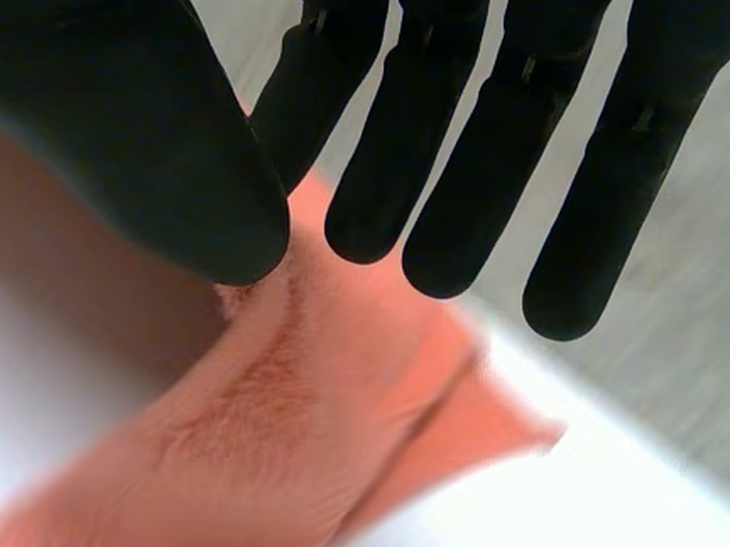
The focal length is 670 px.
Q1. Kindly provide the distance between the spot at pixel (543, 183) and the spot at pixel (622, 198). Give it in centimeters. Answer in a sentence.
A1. The vector from the spot at pixel (543, 183) to the spot at pixel (622, 198) has a length of 45.5 cm.

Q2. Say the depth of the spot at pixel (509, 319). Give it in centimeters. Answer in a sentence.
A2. The camera sees the spot at pixel (509, 319) at a depth of 58.6 cm.

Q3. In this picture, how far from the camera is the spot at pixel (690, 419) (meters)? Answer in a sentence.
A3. From the lens, the spot at pixel (690, 419) is about 0.540 m away.

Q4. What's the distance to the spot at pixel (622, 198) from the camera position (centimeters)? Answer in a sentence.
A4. The distance from the camera to the spot at pixel (622, 198) is 12.0 cm.

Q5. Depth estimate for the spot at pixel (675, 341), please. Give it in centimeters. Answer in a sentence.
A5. Relative to the camera, the spot at pixel (675, 341) sits at a depth of 53.1 cm.

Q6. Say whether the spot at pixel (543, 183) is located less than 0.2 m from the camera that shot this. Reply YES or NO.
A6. NO

